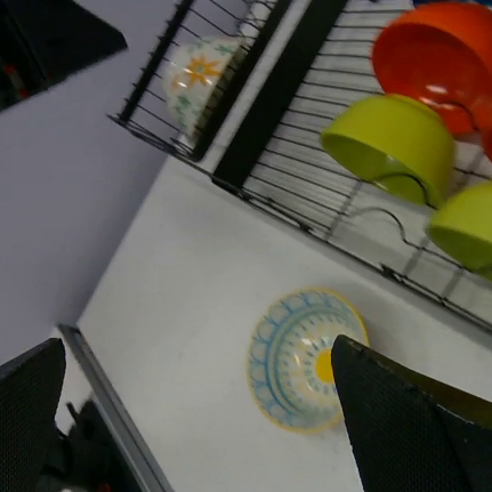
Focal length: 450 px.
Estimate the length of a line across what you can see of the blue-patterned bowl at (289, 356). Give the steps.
Real size ~ 12.3 cm
Edge pixels: (280, 426), (326, 290)
Size in pixels = sqrt((326 - 280)**2 + (426 - 290)**2) = 144 px
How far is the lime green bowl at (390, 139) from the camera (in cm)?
33.0
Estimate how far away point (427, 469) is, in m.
0.087
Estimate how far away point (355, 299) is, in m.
0.417
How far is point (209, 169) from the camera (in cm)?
63.8
